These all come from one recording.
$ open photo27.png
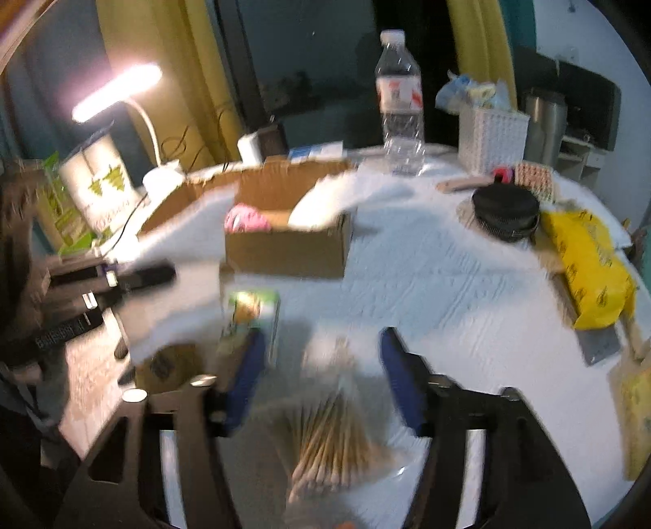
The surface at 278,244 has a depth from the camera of 20.4 cm.
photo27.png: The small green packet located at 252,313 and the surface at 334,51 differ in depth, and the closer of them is the small green packet located at 252,313.
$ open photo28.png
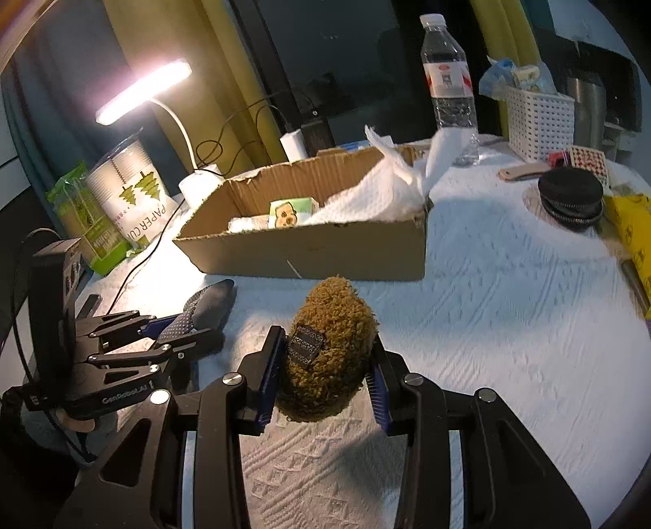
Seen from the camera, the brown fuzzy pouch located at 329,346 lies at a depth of 9.4 cm.
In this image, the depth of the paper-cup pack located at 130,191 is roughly 37.5 cm.
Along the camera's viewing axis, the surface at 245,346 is 19.9 cm out.
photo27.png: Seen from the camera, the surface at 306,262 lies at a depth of 21.8 cm.
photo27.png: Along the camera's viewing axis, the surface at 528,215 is 19.0 cm out.
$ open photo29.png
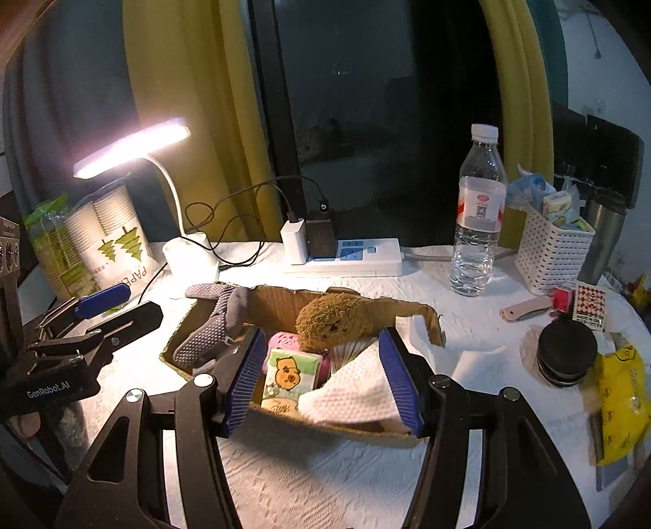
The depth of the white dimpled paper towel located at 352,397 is 16.8 cm.
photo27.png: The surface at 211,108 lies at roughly 52.1 cm from the camera.
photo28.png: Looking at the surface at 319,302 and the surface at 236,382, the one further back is the surface at 319,302.
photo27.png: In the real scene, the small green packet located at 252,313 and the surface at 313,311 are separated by 5.3 cm, point to point.
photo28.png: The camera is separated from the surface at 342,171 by 26.6 cm.
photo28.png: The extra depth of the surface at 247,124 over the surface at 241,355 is 37.3 cm.
